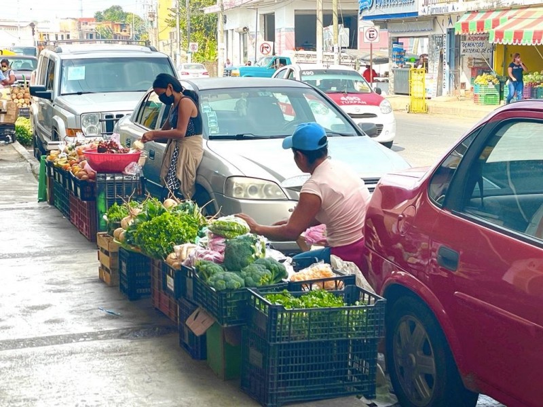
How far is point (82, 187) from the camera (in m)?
9.16
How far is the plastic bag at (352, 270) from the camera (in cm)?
535.5
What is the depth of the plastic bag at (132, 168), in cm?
894.5
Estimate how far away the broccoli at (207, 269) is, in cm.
518.8
